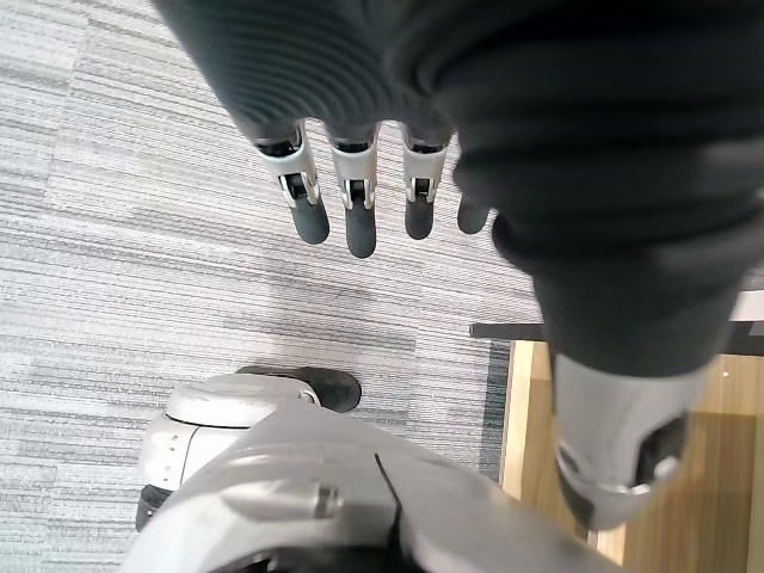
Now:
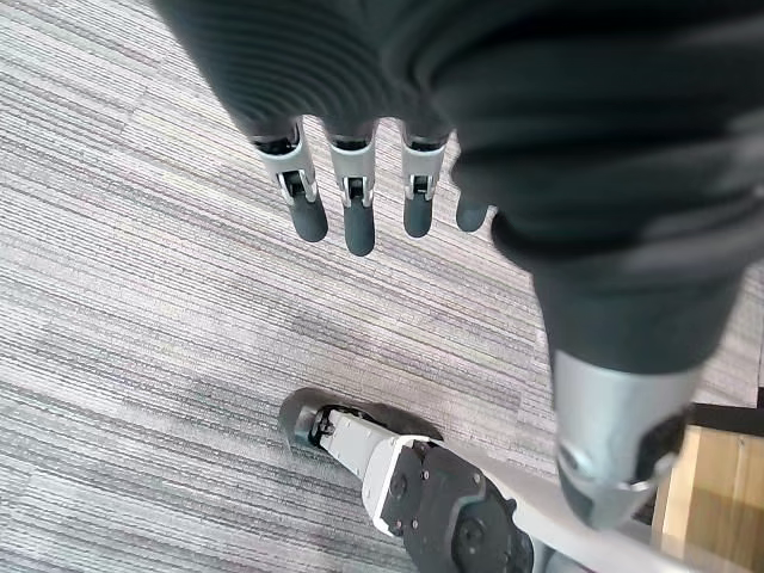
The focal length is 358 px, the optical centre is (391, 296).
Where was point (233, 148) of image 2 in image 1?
[138, 191]
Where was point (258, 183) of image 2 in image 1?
[168, 215]
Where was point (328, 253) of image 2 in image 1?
[241, 261]
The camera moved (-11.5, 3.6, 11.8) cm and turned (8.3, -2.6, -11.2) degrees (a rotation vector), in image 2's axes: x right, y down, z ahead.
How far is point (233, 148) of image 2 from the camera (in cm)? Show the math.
In image 1: (138, 191)
Lens distortion: small
Without the rotation = (138, 191) rotated by (-8.3, 2.6, 11.2) degrees = (189, 205)
Shift in y = 205 − 148 = 57 px
Pixels from centre = 205 − 296 = -91 px
Depth = (focal length × move down − pixels from centre × move ahead) / shift = (358 × 3.6 − (-91) × 11.8) / 57 = (1288.8 − (-1073.8)) / 57 = 2362.6 / 57 = 41.4 cm
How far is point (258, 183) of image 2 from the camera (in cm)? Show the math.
In image 1: (168, 215)
Lens distortion: small
Without the rotation = (168, 215) rotated by (-8.3, 2.6, 11.2) degrees = (210, 232)
Shift in y = 232 − 183 = 49 px
Pixels from centre = 232 − 296 = -64 px
Depth = (focal length × move down − pixels from centre × move ahead) / shift = (358 × 3.6 − (-64) × 11.8) / 49 = (1288.8 − (-755.2)) / 49 = 2044 / 49 = 41.7 cm
